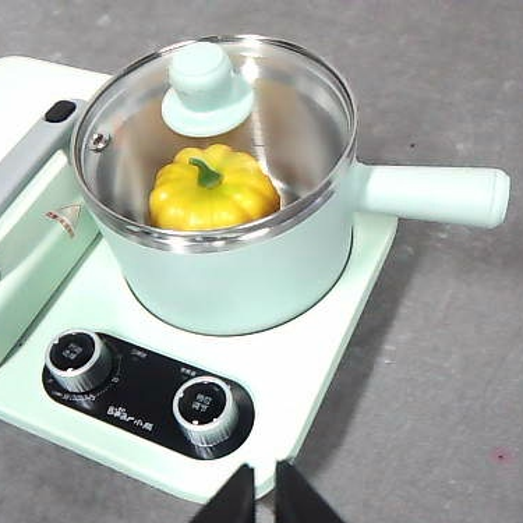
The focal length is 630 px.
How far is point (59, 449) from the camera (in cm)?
41.0
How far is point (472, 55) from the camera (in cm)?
57.9
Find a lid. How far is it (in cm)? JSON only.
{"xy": [289, 103], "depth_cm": 37.2}
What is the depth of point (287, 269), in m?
0.338
